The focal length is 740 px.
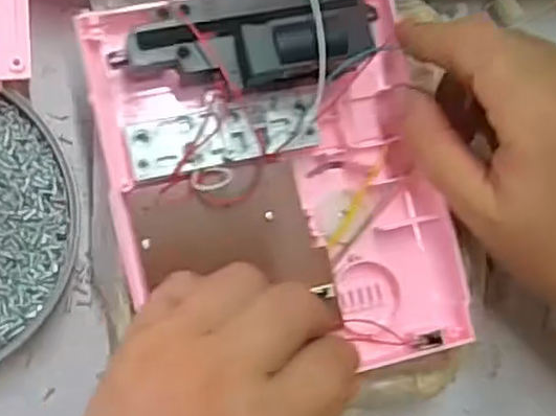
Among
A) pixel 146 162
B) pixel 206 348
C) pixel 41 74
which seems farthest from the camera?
pixel 41 74

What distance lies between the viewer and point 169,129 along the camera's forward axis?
0.963ft

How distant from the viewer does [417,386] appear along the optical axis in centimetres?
31.6

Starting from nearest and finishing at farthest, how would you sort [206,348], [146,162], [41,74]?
1. [206,348]
2. [146,162]
3. [41,74]

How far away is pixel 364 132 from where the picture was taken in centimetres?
31.8

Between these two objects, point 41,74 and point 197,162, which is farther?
point 41,74

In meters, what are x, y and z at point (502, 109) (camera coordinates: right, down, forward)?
(0.080, -0.035, 0.266)

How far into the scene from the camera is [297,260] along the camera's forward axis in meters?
0.299

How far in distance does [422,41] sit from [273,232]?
94mm

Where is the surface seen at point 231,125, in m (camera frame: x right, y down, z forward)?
(-0.019, -0.033, 0.296)

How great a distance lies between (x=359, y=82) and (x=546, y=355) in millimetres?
169

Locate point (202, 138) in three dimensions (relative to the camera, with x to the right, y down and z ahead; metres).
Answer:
(-0.030, -0.027, 0.291)

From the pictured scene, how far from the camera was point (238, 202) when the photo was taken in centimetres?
29.7

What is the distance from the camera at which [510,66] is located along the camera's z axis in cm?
26.5

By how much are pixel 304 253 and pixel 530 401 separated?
0.151 meters

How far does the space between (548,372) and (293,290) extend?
0.565 feet

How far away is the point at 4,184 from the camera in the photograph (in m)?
0.319

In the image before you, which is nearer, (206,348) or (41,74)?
(206,348)

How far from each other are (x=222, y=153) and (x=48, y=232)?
8.8cm

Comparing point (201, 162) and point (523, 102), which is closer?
point (523, 102)

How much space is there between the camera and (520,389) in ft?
1.189

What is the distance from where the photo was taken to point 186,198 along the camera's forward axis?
29.2 centimetres
